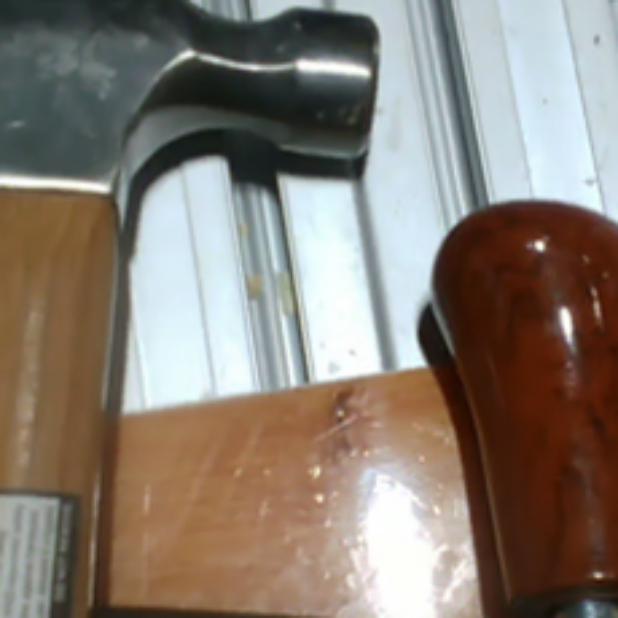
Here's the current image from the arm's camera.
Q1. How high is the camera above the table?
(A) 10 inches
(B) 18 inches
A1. (A) 10 inches

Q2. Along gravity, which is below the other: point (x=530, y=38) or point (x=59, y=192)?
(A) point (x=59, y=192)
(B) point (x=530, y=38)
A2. (B) point (x=530, y=38)

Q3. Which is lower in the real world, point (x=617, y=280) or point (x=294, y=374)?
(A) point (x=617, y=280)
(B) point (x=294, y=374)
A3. (B) point (x=294, y=374)

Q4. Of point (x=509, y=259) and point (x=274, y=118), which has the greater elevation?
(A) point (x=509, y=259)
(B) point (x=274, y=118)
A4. (A) point (x=509, y=259)

